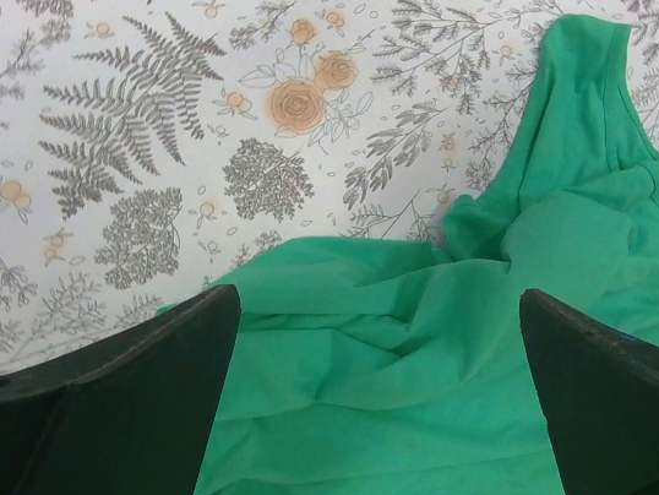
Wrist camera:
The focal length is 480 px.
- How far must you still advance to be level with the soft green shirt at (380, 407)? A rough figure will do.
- Something like 3 cm.
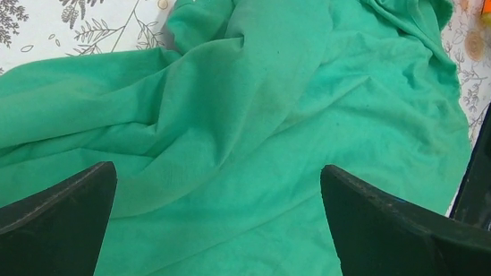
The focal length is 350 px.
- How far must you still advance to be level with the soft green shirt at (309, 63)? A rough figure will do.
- Something like 11 cm.
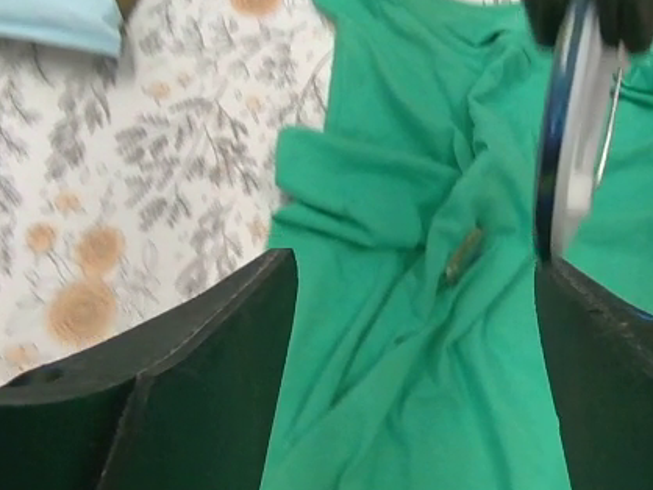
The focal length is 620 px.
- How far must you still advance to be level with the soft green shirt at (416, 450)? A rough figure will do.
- Something like 3 cm.
